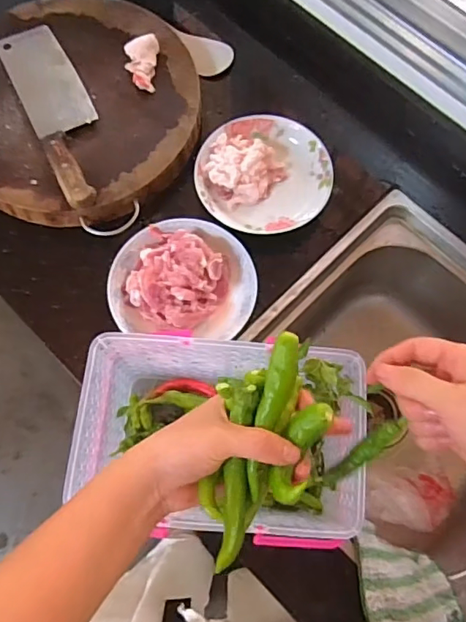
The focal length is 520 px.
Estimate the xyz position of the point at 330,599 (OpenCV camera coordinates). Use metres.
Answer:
(0.105, 0.312, 0.554)

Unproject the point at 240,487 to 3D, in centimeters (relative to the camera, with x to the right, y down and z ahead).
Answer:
(0.5, 12.4, 36.0)

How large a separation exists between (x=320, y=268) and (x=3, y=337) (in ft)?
3.294

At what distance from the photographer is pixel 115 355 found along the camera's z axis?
0.548 metres

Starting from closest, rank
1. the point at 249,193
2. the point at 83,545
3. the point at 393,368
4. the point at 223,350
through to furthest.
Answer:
the point at 83,545
the point at 393,368
the point at 223,350
the point at 249,193

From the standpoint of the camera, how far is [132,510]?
0.353m

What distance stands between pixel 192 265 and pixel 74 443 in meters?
0.239

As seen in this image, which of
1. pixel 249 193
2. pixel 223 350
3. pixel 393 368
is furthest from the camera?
pixel 249 193

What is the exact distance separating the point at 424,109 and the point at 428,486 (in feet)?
1.678

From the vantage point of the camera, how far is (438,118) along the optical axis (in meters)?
0.689

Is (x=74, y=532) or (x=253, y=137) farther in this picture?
(x=253, y=137)

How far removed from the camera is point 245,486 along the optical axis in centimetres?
36.1

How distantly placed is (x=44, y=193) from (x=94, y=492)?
1.421ft

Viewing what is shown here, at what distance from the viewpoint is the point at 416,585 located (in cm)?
55.8

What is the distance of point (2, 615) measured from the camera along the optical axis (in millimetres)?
295

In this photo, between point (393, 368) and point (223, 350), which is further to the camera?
point (223, 350)

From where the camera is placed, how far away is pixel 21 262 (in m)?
0.679

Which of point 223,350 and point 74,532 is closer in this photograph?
point 74,532

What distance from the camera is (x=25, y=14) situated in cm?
75.3

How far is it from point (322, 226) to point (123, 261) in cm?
26.8

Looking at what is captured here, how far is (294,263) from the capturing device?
2.261ft

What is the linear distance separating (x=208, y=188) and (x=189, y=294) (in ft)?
0.561

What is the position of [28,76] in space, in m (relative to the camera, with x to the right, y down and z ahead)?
(-0.278, -0.318, 0.707)
